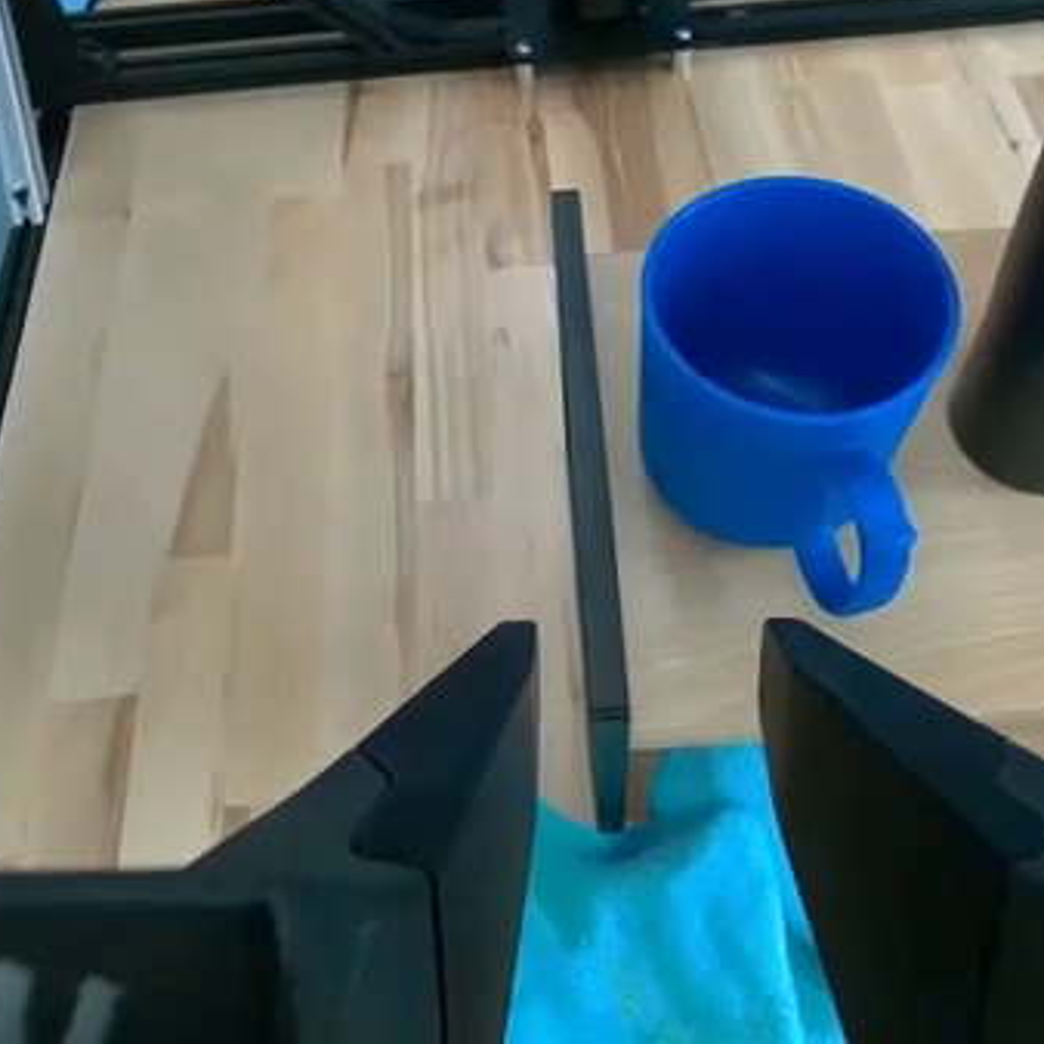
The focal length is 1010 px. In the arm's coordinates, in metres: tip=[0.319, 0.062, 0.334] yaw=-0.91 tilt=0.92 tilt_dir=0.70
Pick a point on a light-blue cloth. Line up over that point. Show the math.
Light-blue cloth: at (665, 940)
Spot straight below the gripper: (638, 986)
Gap right in the picture: about 0.011 m
Gap up in the picture: about 0.016 m
Picture right, in the arm's axes = (cos(yaw), sin(yaw)) = (cos(-0.91), sin(-0.91)) = (0.614, -0.790)
Picture up, in the arm's axes = (-sin(yaw), cos(yaw)) = (0.790, 0.614)
Move = gap right * picture right + gap up * picture up = 0.011 * (0.614, -0.790) + 0.016 * (0.790, 0.614) = (0.019, 0.001) m
Target = tip + move = (0.319, 0.062) + (0.019, 0.001) = (0.338, 0.063) m
Length of the move = sqrt(0.019^2 + 0.001^2) = 0.019 m
Lined up before moving (within 0.02 m)? 0.019 < 0.02, so yes
